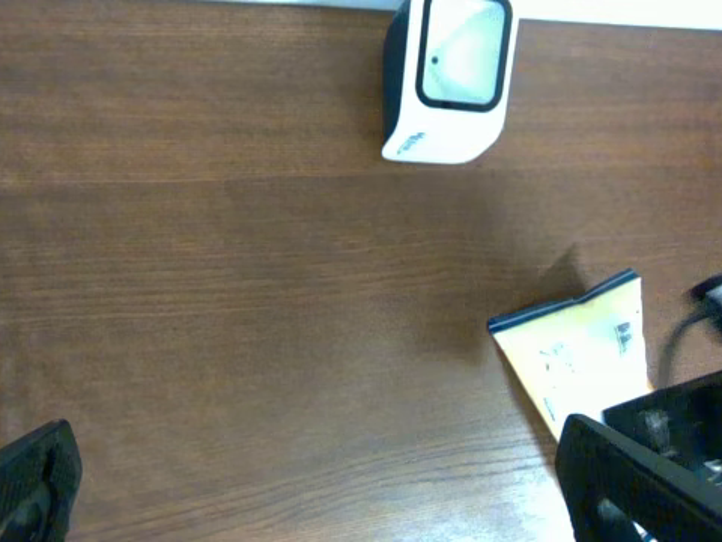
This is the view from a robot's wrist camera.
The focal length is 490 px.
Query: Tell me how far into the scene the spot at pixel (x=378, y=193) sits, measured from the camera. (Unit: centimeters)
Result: The depth is 42.9 cm.
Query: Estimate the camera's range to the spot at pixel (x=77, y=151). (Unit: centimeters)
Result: Roughly 35.4 cm from the viewpoint.
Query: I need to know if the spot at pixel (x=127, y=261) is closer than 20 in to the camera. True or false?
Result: True.
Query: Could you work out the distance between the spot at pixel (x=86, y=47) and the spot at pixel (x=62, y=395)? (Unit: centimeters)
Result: Somewhere around 26.6 cm.
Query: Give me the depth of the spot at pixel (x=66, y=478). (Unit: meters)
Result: The camera is 0.088 m from the spot at pixel (x=66, y=478).
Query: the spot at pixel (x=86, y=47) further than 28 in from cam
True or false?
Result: False.
